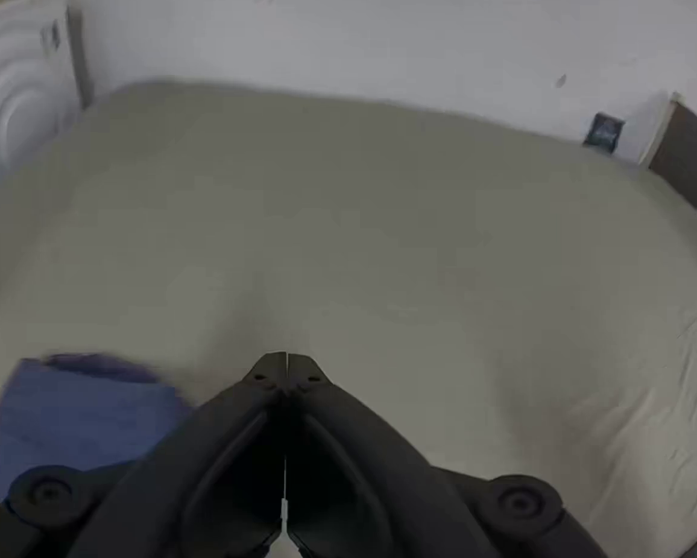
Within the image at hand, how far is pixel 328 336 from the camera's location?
1.178 ft

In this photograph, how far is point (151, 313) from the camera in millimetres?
331

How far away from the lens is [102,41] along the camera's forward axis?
681 millimetres

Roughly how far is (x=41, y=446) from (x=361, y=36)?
107.4cm

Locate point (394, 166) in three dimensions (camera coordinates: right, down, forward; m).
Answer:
(0.090, -0.207, 0.617)

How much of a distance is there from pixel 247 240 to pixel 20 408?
34.0cm

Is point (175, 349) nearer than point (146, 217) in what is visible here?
Yes

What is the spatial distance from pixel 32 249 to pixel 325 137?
0.576 meters

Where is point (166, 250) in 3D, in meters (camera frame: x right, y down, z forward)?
(-0.230, -0.030, 0.390)

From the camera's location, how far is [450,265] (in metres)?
0.460

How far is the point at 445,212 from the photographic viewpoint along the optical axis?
544mm

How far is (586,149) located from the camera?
0.951 metres

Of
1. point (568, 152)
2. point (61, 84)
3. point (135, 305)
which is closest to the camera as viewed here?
point (135, 305)

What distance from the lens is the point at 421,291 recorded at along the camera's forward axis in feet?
1.379

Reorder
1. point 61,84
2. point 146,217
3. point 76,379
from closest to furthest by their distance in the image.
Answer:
point 76,379, point 146,217, point 61,84

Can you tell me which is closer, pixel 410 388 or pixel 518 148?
pixel 410 388

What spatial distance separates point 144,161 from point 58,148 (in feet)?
0.793

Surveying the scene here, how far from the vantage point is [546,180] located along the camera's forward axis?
0.703 m

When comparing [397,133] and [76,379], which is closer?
[76,379]

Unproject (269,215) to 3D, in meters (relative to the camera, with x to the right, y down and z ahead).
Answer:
(-0.111, -0.089, 0.465)

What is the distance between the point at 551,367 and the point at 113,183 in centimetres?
69.3

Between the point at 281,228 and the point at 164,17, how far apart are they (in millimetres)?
820

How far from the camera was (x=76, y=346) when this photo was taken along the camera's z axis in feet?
0.922
